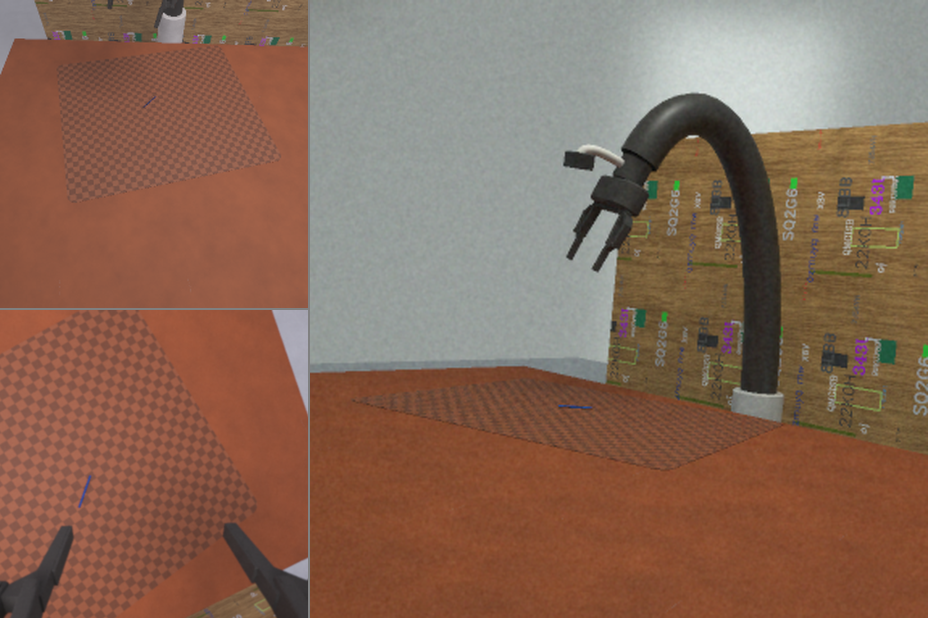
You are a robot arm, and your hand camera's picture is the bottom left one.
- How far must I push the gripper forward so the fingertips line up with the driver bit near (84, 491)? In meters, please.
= 0.190
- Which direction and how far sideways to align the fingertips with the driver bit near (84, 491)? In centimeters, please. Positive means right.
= -7.6
